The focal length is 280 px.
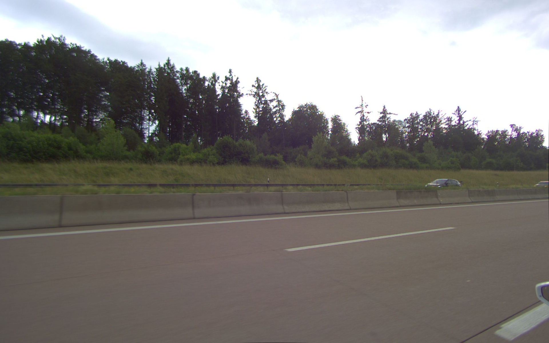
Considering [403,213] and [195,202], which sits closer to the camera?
[195,202]

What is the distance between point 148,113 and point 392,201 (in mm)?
77933

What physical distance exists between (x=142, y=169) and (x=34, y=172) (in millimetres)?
9099

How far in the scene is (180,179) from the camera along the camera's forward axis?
101 ft

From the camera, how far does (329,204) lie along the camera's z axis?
40.2 feet

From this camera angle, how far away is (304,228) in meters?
7.54

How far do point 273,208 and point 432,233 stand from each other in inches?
214

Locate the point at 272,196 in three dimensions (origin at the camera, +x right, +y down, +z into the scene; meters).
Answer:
(-0.15, 0.86, 10.98)

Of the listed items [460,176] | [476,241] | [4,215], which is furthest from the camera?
[460,176]

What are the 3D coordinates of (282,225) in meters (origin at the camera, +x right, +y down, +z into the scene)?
(0.17, 1.40, 7.83)

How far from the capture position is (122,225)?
7.65 meters

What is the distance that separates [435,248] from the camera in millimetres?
5890

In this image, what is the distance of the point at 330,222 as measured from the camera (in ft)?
28.5

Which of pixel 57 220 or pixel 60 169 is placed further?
pixel 60 169

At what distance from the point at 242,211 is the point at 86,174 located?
2437 centimetres

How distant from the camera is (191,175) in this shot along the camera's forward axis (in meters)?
32.4

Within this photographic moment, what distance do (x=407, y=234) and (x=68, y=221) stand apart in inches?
349

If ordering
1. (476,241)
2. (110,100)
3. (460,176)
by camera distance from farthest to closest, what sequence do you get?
1. (110,100)
2. (460,176)
3. (476,241)

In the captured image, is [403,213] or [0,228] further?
[403,213]

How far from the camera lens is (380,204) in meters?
13.9

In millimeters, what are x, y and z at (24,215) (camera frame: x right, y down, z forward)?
(-6411, 1028, 7163)

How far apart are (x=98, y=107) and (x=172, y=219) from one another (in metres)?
80.3

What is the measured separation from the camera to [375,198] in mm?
13949
